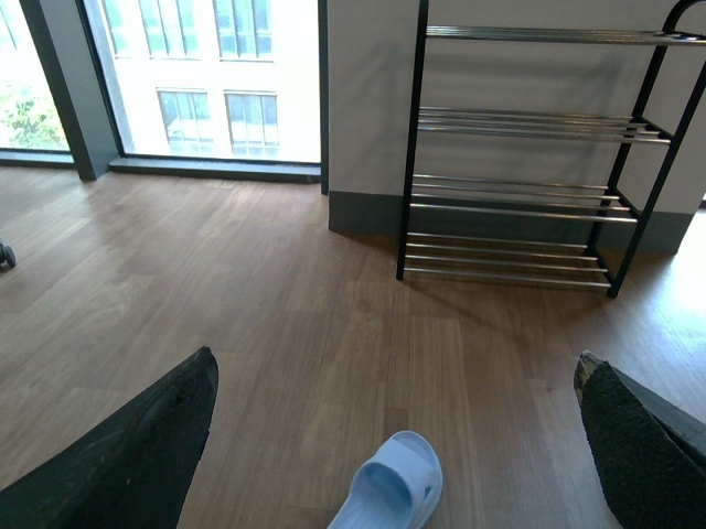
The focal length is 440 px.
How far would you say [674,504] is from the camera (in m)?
0.071

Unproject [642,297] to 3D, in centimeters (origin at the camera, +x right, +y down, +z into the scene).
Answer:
(62.8, 5.8, 94.8)

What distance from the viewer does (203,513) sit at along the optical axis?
22.58 inches

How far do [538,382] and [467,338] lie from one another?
0.497ft

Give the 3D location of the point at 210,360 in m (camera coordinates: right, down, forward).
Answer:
(-0.031, 0.020, 0.095)

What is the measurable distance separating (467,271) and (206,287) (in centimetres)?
61.0

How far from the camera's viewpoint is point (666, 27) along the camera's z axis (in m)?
0.839

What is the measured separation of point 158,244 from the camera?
3.992ft

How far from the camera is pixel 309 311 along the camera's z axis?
927 mm

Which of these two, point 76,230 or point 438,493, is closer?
point 438,493

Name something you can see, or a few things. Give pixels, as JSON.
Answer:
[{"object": "shoe rack", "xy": [519, 197]}]

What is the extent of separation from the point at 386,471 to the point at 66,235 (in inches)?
46.93

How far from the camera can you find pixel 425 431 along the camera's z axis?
0.670 m

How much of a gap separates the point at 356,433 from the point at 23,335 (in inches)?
27.85

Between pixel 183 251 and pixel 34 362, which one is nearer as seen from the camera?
pixel 34 362

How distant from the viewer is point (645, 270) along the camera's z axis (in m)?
1.039

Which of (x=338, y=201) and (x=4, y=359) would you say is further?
(x=338, y=201)

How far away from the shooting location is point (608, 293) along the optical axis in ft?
3.159
